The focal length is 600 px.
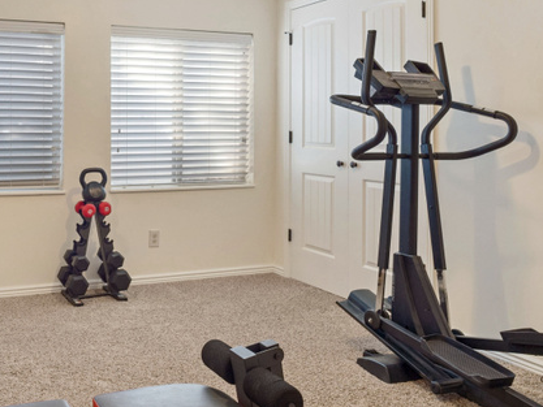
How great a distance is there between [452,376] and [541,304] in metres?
0.74

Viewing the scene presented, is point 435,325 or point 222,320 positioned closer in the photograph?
point 435,325

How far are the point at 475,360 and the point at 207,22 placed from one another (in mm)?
3038

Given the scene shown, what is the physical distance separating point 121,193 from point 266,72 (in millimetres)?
1596

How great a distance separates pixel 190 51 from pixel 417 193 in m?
2.27

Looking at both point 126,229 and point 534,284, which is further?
point 126,229

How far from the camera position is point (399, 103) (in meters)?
3.20

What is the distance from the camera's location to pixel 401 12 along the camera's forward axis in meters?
3.95

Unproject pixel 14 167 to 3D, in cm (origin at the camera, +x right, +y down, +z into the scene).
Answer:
(-184, -25, 401)

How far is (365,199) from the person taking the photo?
14.3ft

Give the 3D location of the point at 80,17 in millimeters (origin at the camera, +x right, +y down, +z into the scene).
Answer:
(-1396, -1375, 4102)

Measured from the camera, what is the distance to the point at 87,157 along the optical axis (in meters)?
4.26

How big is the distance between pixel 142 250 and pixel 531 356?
8.19ft

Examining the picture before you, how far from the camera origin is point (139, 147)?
455 cm

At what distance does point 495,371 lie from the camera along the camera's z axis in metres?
2.94

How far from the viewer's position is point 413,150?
10.6 feet

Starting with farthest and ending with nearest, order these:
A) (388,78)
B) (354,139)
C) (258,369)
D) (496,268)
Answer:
(354,139)
(496,268)
(388,78)
(258,369)

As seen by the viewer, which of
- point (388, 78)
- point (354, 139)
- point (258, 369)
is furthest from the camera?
point (354, 139)

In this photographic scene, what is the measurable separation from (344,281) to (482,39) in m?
1.88

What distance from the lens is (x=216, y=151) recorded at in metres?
4.94

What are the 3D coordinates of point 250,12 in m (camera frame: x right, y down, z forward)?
(-0.18, -1.59, 4.91)

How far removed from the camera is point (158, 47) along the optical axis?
4.55 meters

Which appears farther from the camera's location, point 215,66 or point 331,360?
point 215,66
